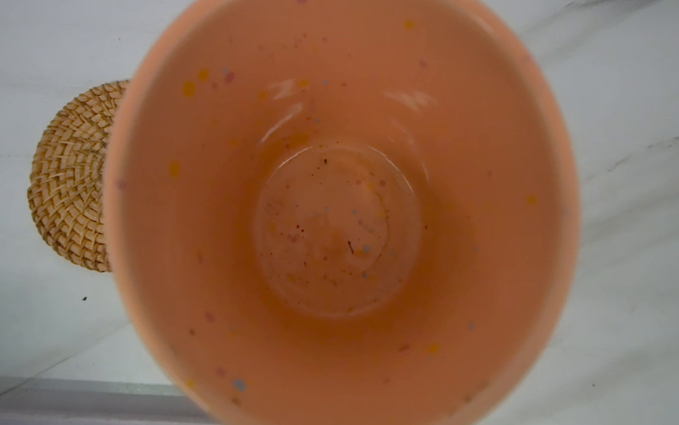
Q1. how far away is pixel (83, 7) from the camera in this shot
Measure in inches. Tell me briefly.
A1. 8.5 in, roughly.

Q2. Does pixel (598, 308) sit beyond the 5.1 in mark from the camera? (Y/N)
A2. Y

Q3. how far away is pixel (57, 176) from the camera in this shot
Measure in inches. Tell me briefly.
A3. About 7.6 in.

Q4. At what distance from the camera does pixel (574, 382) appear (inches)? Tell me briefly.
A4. Depth: 7.2 in.

